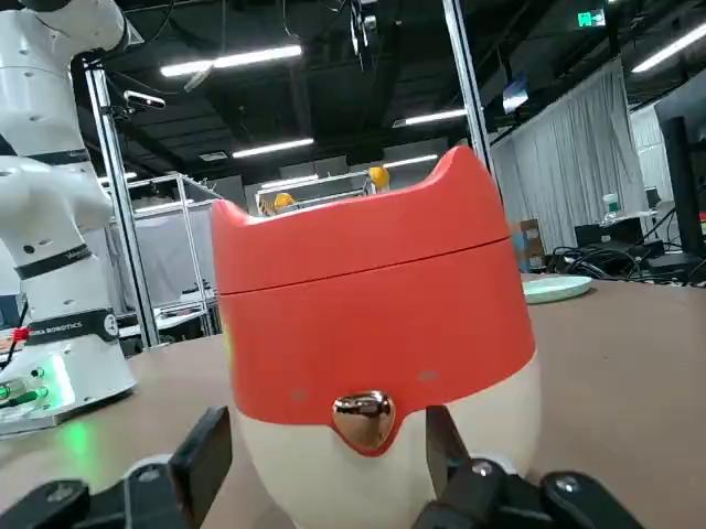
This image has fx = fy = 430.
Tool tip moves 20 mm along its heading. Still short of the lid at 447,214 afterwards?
Yes
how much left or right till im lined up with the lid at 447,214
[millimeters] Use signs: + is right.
+48
